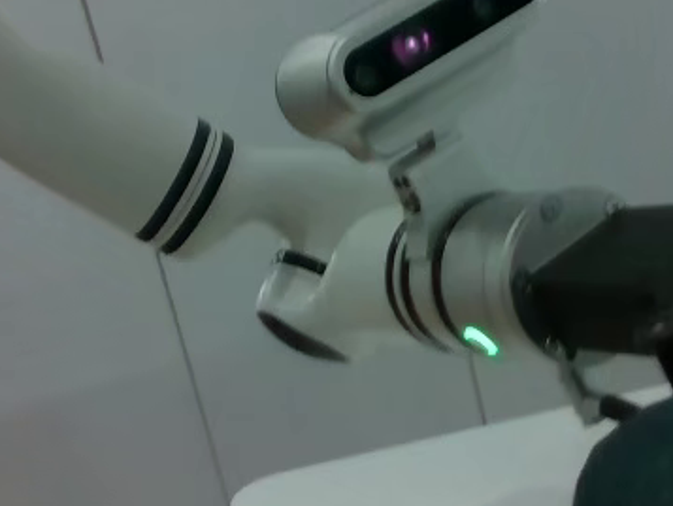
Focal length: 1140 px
- Please estimate how far the surface at [153, 499] lies from the surface at [575, 10]. Tell me briefly.
- Best guess: 0.81 m.
- Estimate the true distance between the surface at [170, 8] and the surface at [185, 452]. Answer in a sentence.
- That's roughly 0.56 m.
- The surface at [195, 433] to the surface at [261, 129], how far? Answer in a sentence.
- That's roughly 0.40 m.
- How far back from the lens is the surface at [153, 499]? Answer in a sentence.
- It's 1.49 m away.
